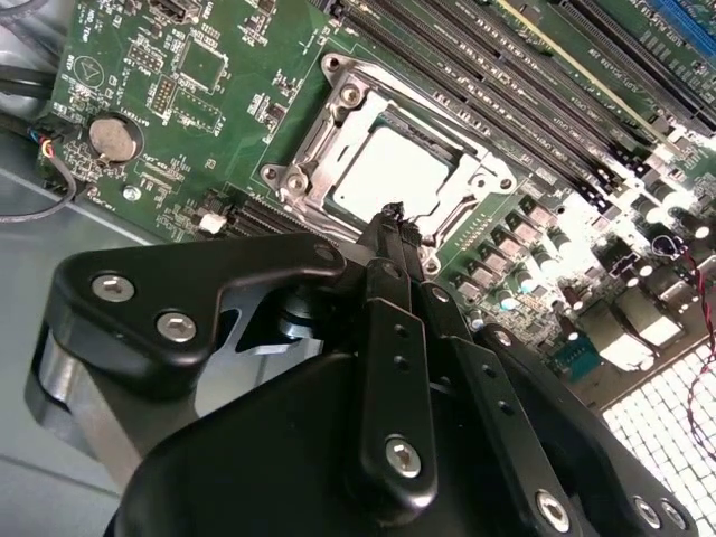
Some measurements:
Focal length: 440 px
Q1. does the cpu cover @ (319,147) sit closer to the lens than point (57,302) does
A. No
B. Yes
A1. A

Q2. What is the direct line distance between point (678,81) and point (57,302)?
A. 43.7 cm
B. 21.5 cm
A2. B

Q3. Estimate the real-world distance between the cpu cover @ (319,147) and point (622,62).
A. 3.8 cm
B. 6.9 cm
C. 12.5 cm
A3. C

Q4. Camera distance of point (622,62)?
A. 11.1 cm
B. 17.1 cm
C. 7.2 cm
A4. B

Q5. Is point (678,81) more in the foreground than point (596,213)?
A. Yes
B. No
A5. A

